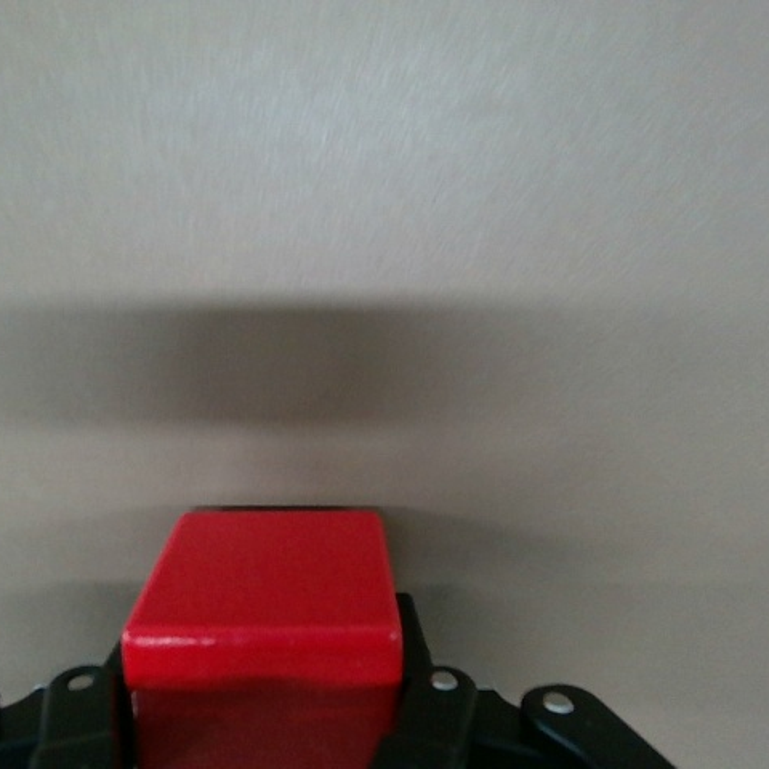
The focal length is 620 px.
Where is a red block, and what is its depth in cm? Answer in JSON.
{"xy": [260, 640], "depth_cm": 11.0}
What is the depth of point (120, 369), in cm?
14.7
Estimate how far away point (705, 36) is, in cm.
12.7
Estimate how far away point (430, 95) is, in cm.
13.1
